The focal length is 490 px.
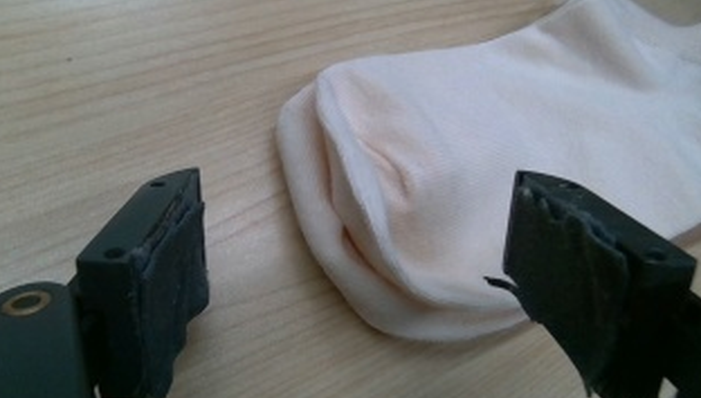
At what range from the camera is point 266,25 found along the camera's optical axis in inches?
5.76

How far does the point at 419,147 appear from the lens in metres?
0.117

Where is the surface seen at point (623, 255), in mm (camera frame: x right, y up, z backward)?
(37, -8, -70)

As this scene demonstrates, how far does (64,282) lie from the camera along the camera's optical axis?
9.8 centimetres

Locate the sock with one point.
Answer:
(526,163)

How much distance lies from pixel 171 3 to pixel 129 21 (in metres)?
0.014

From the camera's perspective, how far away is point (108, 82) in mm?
121

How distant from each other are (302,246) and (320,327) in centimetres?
2.0

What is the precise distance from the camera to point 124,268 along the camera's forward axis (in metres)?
0.061

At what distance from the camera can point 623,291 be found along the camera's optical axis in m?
0.069

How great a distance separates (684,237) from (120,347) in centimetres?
17.0

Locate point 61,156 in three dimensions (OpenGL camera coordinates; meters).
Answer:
(-0.068, 0.010, -0.109)

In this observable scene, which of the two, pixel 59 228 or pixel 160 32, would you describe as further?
pixel 160 32

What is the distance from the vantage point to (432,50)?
0.154 meters

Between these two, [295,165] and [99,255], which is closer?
[99,255]

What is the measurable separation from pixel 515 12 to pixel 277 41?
0.098 m

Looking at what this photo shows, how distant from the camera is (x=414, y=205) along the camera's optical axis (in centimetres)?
10.7

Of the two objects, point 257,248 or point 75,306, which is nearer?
point 75,306
